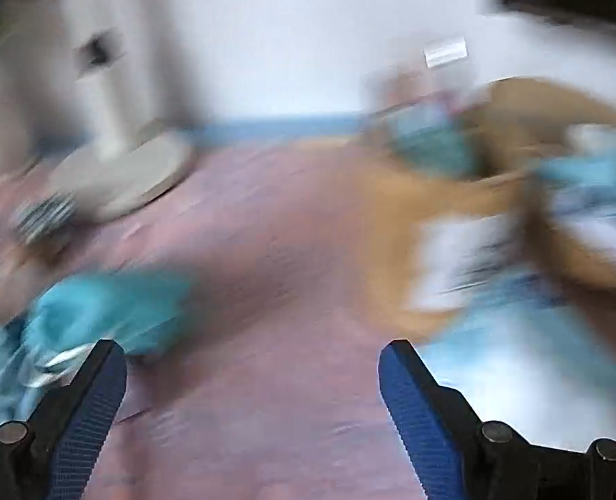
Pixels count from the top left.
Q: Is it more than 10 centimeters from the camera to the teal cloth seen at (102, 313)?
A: yes
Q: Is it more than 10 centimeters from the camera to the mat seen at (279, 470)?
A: yes
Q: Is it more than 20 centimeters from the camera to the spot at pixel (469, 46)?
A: yes
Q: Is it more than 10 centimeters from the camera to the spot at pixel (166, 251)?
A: yes
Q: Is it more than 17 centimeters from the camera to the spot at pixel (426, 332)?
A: yes
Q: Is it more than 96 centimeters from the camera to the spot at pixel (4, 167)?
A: no
